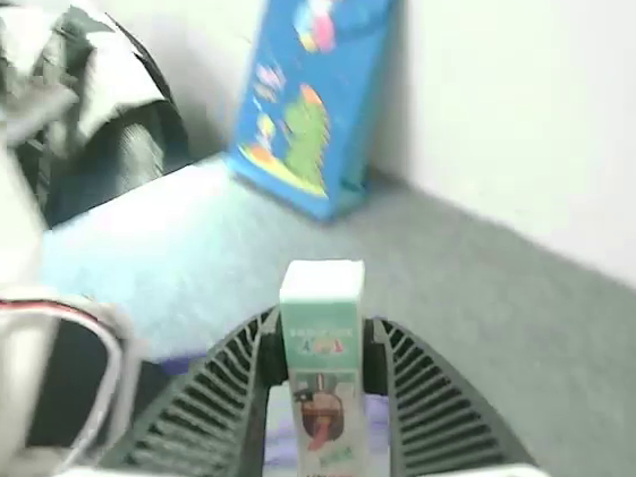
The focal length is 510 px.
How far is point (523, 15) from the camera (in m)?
0.45
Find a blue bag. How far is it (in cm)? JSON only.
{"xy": [319, 84], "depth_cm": 57.4}
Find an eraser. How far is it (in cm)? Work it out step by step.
Pixel: (320, 378)
Endpoints: (289, 382), (361, 380)
Apparent size = sqrt((361 - 289)^2 + (382 - 380)^2) = 72 px
Physical size: about 1.7 cm
Depth = focal length * physical size / apparent size = 510 * 1.7 / 72 = 12.0 cm
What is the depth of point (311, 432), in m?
0.13
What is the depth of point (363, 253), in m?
0.53
